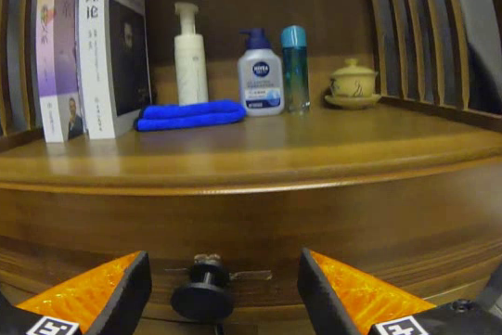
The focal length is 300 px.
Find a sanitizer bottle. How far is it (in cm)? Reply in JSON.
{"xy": [258, 65], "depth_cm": 40.5}
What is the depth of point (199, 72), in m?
0.429
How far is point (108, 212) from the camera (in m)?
0.191
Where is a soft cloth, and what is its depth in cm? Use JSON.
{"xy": [221, 111], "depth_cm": 37.5}
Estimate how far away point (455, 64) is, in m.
0.268
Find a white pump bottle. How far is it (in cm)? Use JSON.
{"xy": [188, 42], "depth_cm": 41.5}
